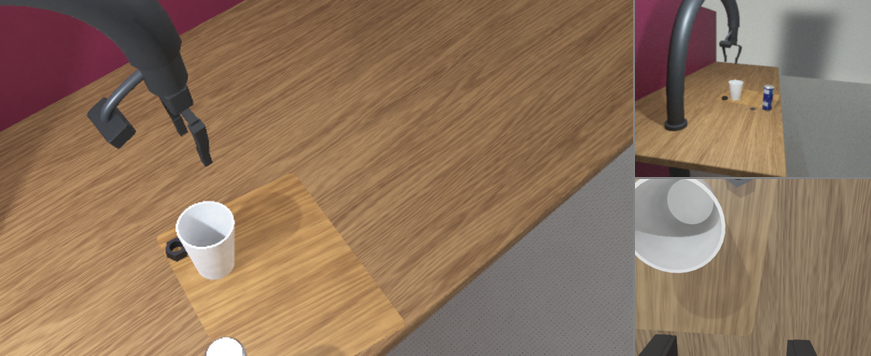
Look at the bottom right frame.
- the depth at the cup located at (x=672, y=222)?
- about 299 millimeters
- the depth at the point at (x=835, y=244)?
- about 348 millimeters
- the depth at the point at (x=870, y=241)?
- about 350 millimeters
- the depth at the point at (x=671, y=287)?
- about 356 millimeters
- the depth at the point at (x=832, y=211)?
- about 328 millimeters
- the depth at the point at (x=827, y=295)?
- about 382 millimeters
